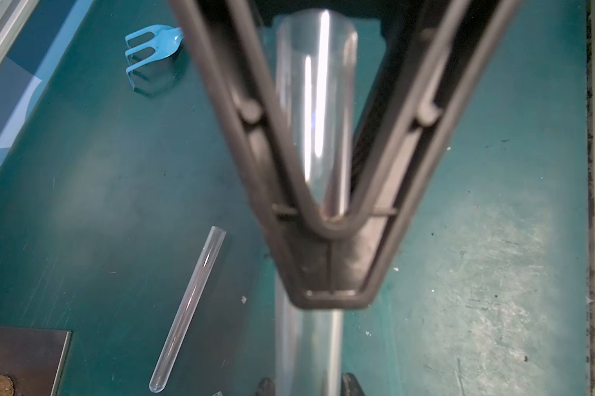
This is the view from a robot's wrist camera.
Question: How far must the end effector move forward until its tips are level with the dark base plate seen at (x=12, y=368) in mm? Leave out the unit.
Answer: 122

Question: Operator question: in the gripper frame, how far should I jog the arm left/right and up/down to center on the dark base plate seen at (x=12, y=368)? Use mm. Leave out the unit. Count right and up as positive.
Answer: (-305, -150)

